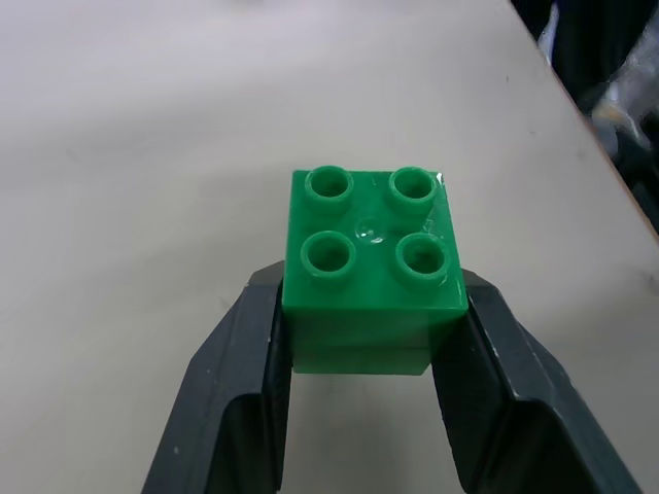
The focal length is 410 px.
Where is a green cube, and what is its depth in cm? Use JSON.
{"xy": [374, 297], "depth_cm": 6.9}
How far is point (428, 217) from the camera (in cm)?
7.8
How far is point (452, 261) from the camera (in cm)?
7.4
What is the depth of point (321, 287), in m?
0.069
